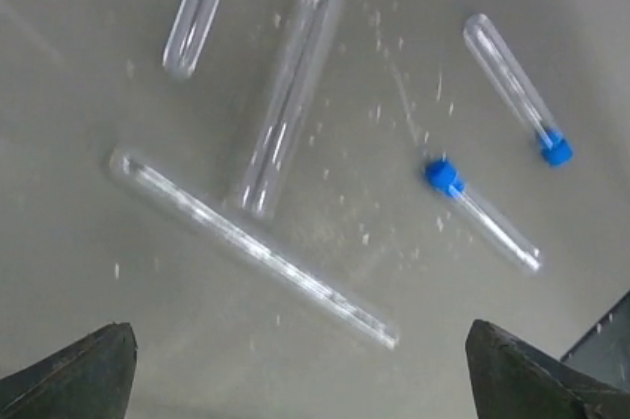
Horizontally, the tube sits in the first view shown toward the right.
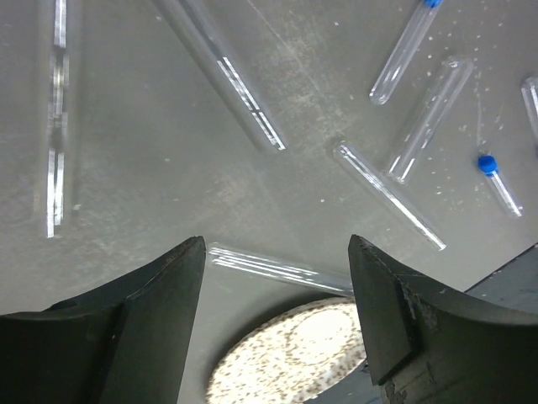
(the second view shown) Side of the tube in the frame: right.
